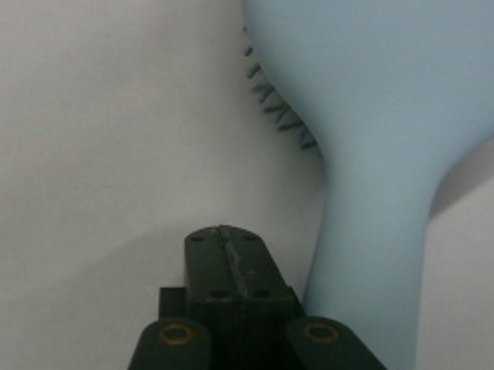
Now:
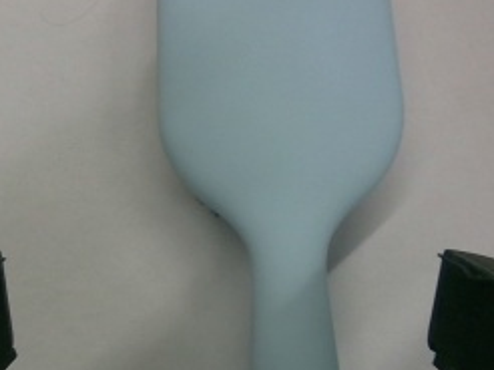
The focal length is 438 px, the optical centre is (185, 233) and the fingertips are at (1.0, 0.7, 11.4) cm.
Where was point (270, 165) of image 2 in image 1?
[388, 72]
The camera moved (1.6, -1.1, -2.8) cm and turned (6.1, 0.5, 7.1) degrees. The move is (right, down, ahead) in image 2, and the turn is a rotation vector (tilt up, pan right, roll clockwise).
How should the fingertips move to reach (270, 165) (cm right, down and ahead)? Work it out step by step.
Same point in image 1: (388, 72)
Lens distortion: small
Without the rotation = (388, 72) rotated by (-6.1, -0.5, -7.1) degrees = (359, 101)
Parallax in x = 359 - 270 = 89 px
Pixels from centre = 359 - 185 = 174 px
Depth = (focal length × move right - pixels from centre × move ahead) / parallax = (438 × 1.6 - 174 × (-2.8)) / 89 = (700.8 - (-487.2)) / 89 = 1188 / 89 = 13.3 cm
Right of the camera = (x - centre x) × depth / focal length = (270 - 185) × 13.3 / 438 = 2.6 cm
Down from the camera = (y - centre y) × depth / focal length = (165 - 233) × 13.3 / 438 = -2.1 cm
Offset = (right, down, depth) - fingertips = (2.6, -2.1, 13.3) - (1.0, 0.7, 11.4) = (1.6, -2.8, 1.9) cm
Would the fingertips close on that exact spot? no
